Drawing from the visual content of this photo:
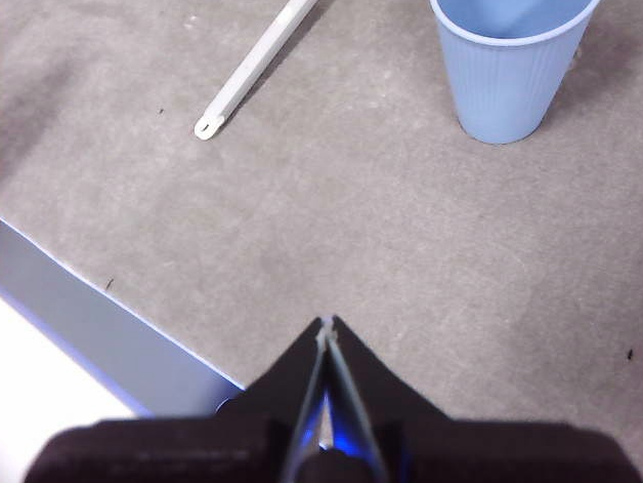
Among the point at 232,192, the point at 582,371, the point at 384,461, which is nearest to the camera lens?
the point at 384,461

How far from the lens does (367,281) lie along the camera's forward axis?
0.30 meters

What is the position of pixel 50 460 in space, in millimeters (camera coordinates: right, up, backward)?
(-31, -25, -53)

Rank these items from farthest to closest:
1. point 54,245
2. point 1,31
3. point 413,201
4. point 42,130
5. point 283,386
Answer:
1. point 1,31
2. point 42,130
3. point 54,245
4. point 413,201
5. point 283,386

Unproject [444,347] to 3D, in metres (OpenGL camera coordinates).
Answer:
(0.074, -0.063, -0.275)

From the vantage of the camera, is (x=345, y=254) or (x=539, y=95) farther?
(x=345, y=254)

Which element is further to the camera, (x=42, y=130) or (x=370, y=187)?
(x=42, y=130)

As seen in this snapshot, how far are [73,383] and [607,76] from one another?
0.43m

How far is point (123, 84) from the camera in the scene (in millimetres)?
436

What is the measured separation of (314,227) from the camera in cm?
32.8

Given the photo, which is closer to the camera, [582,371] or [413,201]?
[582,371]

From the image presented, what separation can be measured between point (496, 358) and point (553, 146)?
14.3cm

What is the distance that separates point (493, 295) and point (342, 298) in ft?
0.31

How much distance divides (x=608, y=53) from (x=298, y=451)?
345 millimetres

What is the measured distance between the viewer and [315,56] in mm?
384

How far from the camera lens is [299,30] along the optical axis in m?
0.40

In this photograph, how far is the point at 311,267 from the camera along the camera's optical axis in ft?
1.04

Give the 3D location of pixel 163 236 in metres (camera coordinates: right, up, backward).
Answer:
(-0.123, 0.004, -0.361)

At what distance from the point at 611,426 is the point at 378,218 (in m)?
0.18

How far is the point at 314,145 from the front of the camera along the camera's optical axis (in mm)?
353

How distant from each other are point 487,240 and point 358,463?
0.24 metres

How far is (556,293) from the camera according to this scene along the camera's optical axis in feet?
0.88

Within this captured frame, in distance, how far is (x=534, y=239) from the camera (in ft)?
0.93
